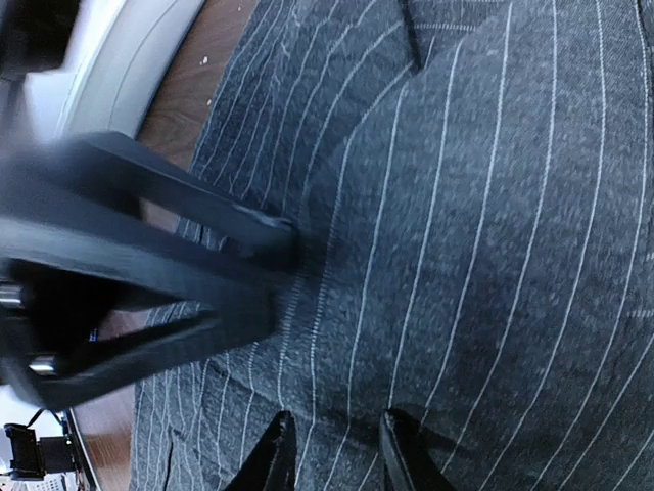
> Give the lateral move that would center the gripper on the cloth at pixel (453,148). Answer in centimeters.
Right 3.0 cm
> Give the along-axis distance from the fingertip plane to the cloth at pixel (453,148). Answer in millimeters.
~27 mm
